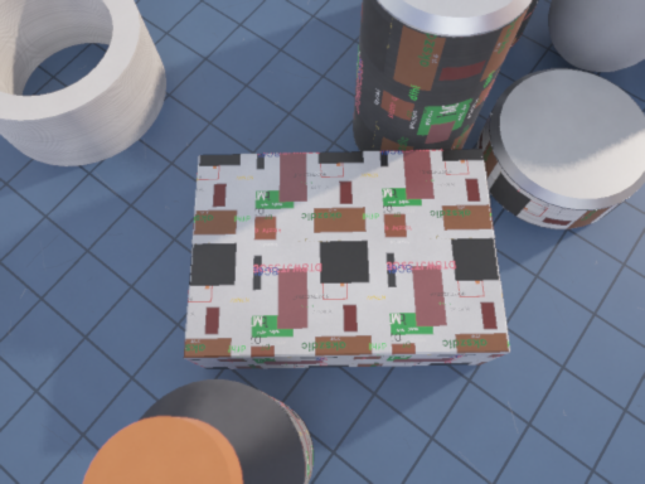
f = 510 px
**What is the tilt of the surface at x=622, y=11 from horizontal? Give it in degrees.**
49

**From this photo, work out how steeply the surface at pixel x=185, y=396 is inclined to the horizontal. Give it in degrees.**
66

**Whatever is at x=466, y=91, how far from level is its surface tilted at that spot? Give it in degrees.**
90

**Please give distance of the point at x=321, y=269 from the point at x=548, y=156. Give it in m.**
0.131

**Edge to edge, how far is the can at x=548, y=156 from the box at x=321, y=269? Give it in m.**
0.012

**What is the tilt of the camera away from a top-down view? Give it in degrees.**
20

